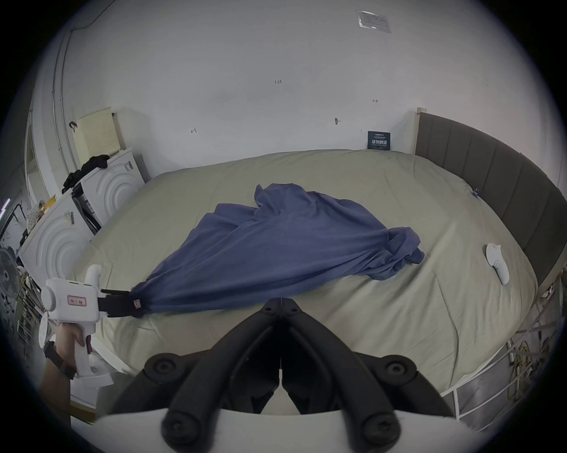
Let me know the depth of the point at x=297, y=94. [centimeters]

81.7

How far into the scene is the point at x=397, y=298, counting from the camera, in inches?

9.6

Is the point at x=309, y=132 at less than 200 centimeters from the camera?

Yes.

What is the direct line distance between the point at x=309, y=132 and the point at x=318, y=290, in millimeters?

1006

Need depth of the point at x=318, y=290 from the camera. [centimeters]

28.4

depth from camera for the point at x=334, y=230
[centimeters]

38.6

